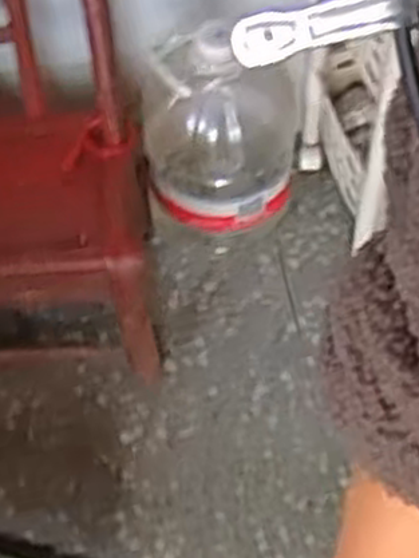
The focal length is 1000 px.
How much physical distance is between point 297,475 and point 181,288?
0.33 meters

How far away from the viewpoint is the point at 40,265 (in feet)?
4.07

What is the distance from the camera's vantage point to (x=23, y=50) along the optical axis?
1319 mm

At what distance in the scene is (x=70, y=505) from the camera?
1.37 meters

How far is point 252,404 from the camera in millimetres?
1466

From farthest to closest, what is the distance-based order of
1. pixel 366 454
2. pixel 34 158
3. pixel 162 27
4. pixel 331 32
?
pixel 162 27
pixel 34 158
pixel 366 454
pixel 331 32

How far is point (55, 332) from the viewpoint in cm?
155.3

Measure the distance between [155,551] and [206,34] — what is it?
2.223ft

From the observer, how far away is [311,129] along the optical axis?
1.63 metres

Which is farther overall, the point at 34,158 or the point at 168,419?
the point at 168,419

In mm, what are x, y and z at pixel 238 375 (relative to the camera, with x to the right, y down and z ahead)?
(42, 137, 1485)

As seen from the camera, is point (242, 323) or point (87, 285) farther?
point (242, 323)

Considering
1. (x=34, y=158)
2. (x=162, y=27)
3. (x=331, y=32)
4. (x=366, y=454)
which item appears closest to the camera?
(x=331, y=32)

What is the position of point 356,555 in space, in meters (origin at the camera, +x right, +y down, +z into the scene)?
(0.059, 0.111, 0.426)

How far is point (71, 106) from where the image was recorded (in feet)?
4.67

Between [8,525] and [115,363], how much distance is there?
26.6 centimetres

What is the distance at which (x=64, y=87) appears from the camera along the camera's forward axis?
141.4 cm

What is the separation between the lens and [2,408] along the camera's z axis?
1456 mm

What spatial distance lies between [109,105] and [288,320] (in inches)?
18.64

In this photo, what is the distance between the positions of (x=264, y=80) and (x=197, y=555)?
628 mm

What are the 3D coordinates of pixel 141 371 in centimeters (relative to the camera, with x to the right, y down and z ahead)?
(-9.7, 12.9, 144.8)

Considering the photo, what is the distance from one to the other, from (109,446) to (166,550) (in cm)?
17.0

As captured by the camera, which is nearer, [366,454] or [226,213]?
[366,454]
